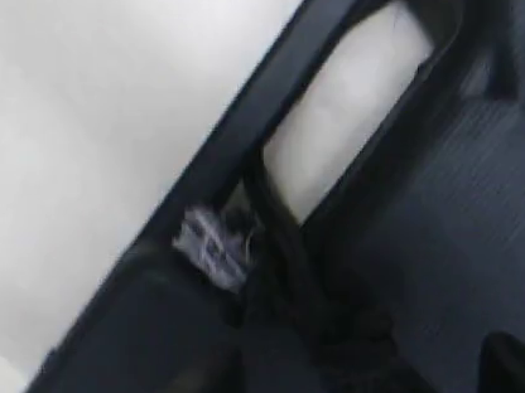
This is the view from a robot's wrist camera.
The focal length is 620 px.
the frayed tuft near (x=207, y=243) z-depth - 6.3 inches.
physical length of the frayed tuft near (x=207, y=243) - 0.9 inches.
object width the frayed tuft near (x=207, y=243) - 0.5 inches.
